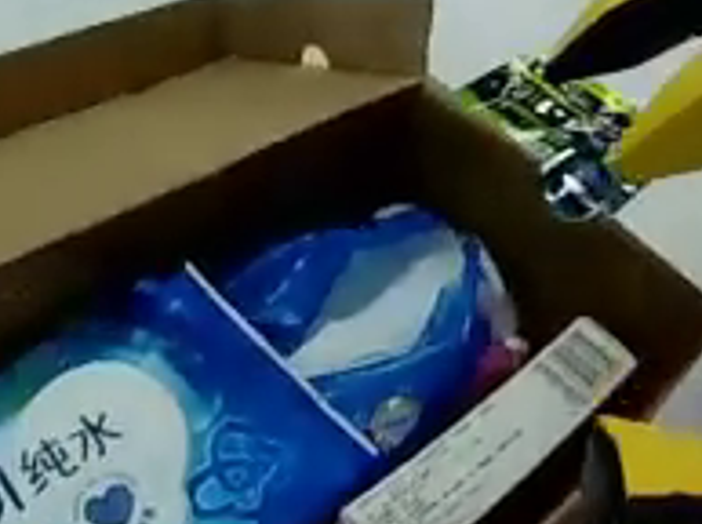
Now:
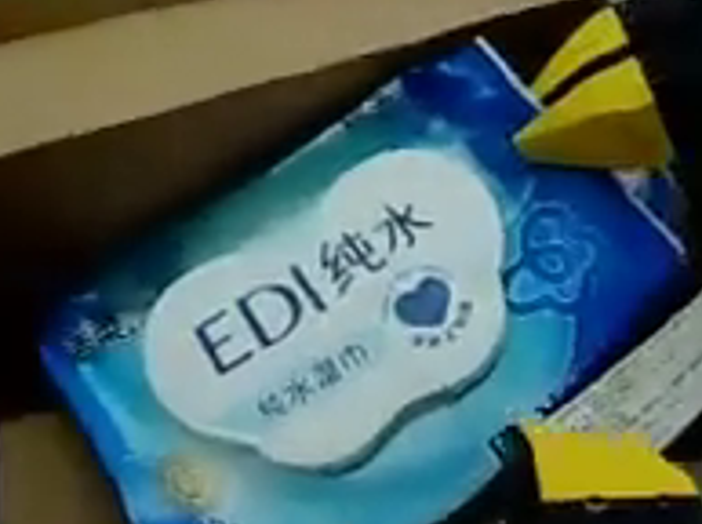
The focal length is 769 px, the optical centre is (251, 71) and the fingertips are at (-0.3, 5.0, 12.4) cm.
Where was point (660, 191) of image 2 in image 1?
[474, 278]
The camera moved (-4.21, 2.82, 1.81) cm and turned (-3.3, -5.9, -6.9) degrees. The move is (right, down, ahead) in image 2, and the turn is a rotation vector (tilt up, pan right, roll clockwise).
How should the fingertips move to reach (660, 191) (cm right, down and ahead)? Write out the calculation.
In image 1: (474, 278)
Lens distortion: too large to triangulate
Depth by eye ≈ 23.1 cm
Right of the camera ≈ 13.8 cm
Down from the camera ≈ 4.0 cm
Offset = (right, down, depth) − fingertips = (13.8, 4.0, 23.1) − (-0.3, 5.0, 12.4) = (14.1, -1.0, 10.7) cm
Between the fingers? no
